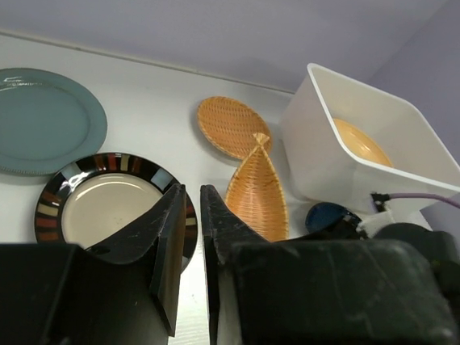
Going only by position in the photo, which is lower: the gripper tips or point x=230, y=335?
Point x=230, y=335
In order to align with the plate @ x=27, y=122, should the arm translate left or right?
left
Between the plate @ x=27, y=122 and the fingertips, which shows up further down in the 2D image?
The fingertips
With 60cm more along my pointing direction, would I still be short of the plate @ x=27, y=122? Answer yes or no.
No
